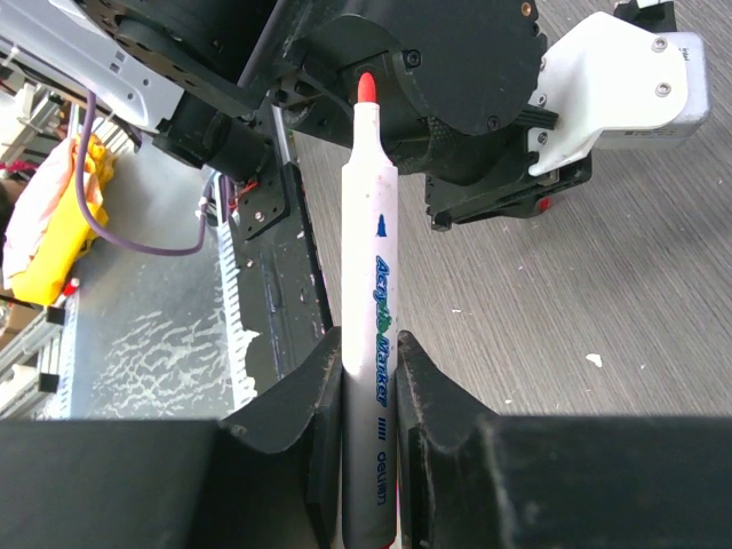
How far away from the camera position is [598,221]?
12.96 inches

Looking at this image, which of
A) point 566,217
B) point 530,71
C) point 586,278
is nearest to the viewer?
point 530,71

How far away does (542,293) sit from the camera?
1.111ft

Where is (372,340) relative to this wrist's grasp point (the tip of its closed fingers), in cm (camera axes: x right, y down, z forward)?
(0.1, -0.6, -4.2)

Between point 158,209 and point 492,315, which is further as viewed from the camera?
point 158,209

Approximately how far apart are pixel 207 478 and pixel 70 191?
2.873 ft

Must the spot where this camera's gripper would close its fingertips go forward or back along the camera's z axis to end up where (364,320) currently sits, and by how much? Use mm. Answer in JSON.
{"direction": "back", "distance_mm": 41}

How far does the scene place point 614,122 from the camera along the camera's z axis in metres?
0.192

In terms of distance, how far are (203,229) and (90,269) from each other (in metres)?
0.310

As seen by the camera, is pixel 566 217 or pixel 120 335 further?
pixel 120 335

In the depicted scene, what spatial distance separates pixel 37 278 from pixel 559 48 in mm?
840

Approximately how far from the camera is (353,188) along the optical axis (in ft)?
0.375

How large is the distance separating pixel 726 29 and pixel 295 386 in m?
0.378

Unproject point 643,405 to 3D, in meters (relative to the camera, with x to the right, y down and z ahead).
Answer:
(0.161, 0.076, 0.281)

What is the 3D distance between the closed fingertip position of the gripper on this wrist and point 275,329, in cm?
35.3

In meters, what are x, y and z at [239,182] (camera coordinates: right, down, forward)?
(-0.147, -0.107, 0.583)

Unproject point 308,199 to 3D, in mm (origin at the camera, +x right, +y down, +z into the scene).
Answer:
(-60, -79, 526)

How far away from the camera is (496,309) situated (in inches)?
14.01

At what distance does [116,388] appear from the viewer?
64.1cm

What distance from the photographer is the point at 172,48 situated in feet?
0.586

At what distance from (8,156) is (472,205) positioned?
145.1 cm

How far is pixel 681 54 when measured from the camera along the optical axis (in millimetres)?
187

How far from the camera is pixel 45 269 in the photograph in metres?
0.785

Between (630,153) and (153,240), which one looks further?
(153,240)

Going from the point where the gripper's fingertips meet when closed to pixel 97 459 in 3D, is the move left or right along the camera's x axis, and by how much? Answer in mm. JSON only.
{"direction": "left", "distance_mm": 19}

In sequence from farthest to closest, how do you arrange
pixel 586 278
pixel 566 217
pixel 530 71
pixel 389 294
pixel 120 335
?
1. pixel 120 335
2. pixel 566 217
3. pixel 586 278
4. pixel 530 71
5. pixel 389 294

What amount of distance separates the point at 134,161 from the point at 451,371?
2.303 ft
